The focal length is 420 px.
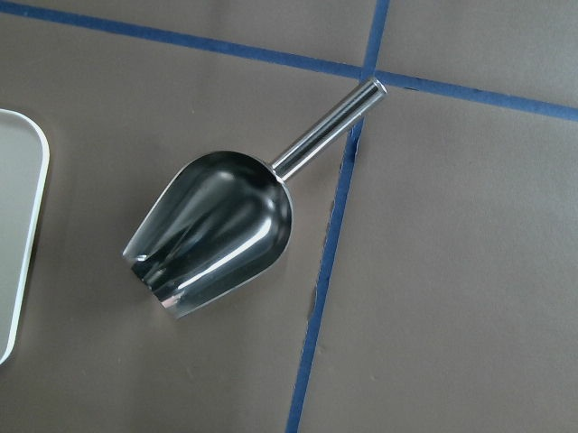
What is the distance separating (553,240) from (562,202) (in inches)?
1.23

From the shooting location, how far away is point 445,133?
1.100 ft

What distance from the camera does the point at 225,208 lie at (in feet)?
1.026

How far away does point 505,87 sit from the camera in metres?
0.332

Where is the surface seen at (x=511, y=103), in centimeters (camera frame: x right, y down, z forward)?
(17.7, -8.9, 33.3)

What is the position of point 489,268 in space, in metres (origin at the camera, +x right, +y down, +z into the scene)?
(0.161, 0.043, 0.337)

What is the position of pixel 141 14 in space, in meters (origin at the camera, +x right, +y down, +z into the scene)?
(-0.122, -0.165, 0.343)

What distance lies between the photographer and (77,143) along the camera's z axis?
349mm

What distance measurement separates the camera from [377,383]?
34.4 centimetres

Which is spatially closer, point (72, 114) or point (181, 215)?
point (181, 215)

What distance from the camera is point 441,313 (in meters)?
0.340

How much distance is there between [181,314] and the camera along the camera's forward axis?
0.335 meters

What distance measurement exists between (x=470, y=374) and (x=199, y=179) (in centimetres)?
26.8

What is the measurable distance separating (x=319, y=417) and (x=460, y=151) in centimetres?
24.7

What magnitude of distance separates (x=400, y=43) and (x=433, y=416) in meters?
0.305

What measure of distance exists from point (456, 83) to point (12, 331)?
0.421m

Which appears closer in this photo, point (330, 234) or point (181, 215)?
point (181, 215)

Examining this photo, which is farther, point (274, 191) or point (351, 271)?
point (351, 271)

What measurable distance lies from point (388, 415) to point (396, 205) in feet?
0.570

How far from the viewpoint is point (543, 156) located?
33.3 cm

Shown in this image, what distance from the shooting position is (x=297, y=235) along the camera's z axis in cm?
34.4
